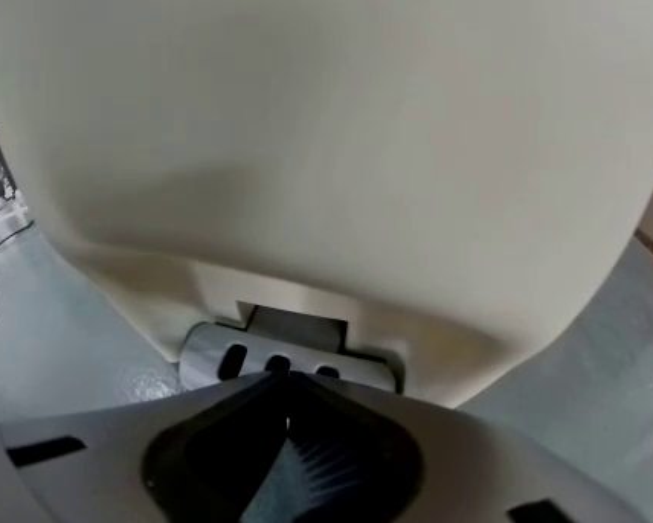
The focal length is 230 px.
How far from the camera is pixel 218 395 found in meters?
0.07

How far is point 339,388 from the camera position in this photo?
9.0 centimetres

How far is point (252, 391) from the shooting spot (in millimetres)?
83

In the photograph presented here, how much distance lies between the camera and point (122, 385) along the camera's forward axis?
151 millimetres

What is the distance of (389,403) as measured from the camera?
0.07 metres

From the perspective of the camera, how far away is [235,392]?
0.08 metres

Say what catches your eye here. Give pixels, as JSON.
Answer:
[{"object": "grey metal pedal", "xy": [281, 359]}]
